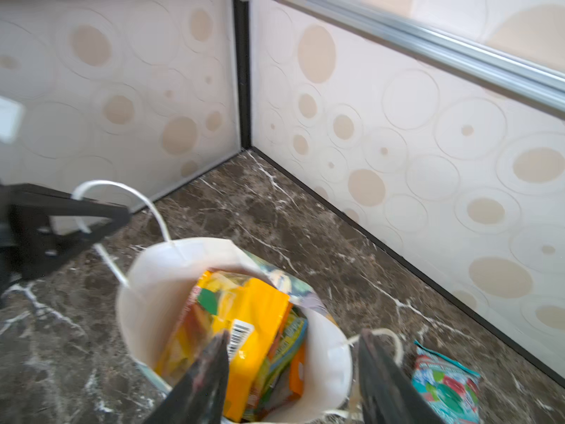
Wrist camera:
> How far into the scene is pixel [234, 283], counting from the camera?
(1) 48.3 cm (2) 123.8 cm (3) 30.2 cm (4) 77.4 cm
3
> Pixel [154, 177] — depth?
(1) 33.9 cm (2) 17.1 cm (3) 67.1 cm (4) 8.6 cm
3
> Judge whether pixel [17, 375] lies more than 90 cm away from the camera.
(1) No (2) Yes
1
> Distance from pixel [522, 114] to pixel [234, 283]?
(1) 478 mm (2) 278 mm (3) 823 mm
1
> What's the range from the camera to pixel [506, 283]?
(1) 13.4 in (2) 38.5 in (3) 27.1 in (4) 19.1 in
4
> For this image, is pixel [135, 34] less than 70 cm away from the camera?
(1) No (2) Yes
2
